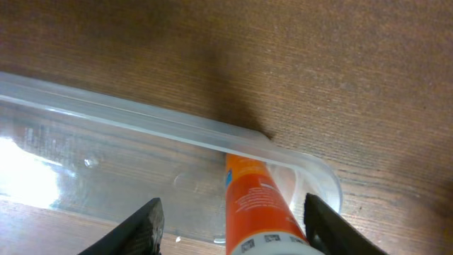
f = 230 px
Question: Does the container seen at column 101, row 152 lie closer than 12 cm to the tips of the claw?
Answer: No

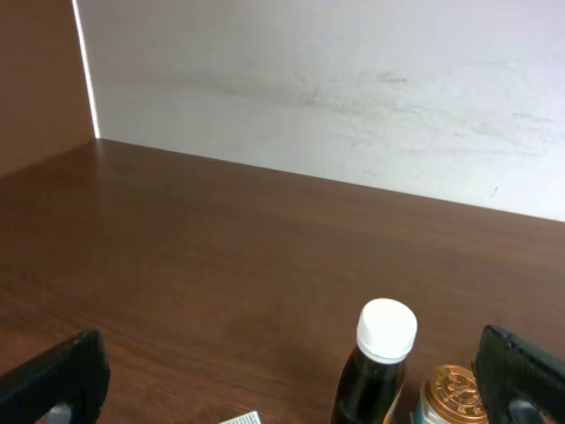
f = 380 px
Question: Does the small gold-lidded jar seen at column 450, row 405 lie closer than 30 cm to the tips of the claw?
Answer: Yes

